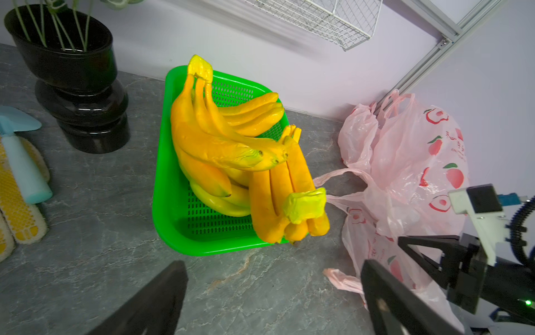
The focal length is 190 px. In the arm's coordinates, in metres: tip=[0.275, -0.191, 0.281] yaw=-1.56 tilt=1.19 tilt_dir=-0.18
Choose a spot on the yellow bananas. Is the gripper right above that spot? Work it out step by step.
Yellow bananas: pixel (220, 145)
Spot straight below the gripper: (193, 308)
Offset right in the image ≈ -0.030 m (measured parallel to the ground, though from here the point appears right of the landing spot)
Offset up in the image ≈ 0.129 m
Image right, in the arm's axes = (cos(yaw), sin(yaw)) = (cos(-1.56), sin(-1.56)) = (0.011, -1.000)
Image up, in the arm's axes = (-sin(yaw), cos(yaw)) = (1.000, 0.011)
Move = offset right × image right + offset up × image up = -0.030 × (0.011, -1.000) + 0.129 × (1.000, 0.011) = (0.129, 0.031) m
Target = tip + move = (0.275, -0.191) + (0.129, 0.031) = (0.404, -0.160) m
Distance to move = √(0.129² + 0.031²) = 0.133 m
Lined up (within 0.02 m)? 0.133 ≥ 0.02, so no
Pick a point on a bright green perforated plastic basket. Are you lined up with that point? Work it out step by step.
Bright green perforated plastic basket: pixel (165, 197)
Spot straight below the gripper: (193, 308)
Offset right in the image ≈ -0.078 m
Offset up in the image ≈ 0.108 m
Image right, in the arm's axes = (cos(yaw), sin(yaw)) = (cos(-1.56), sin(-1.56)) = (0.011, -1.000)
Image up, in the arm's axes = (-sin(yaw), cos(yaw)) = (1.000, 0.011)
Move = offset right × image right + offset up × image up = -0.078 × (0.011, -1.000) + 0.108 × (1.000, 0.011) = (0.107, 0.079) m
Target = tip + move = (0.275, -0.191) + (0.107, 0.079) = (0.382, -0.112) m
Distance to move = √(0.107² + 0.079²) = 0.133 m
Lined up (within 0.02 m)? 0.133 ≥ 0.02, so no
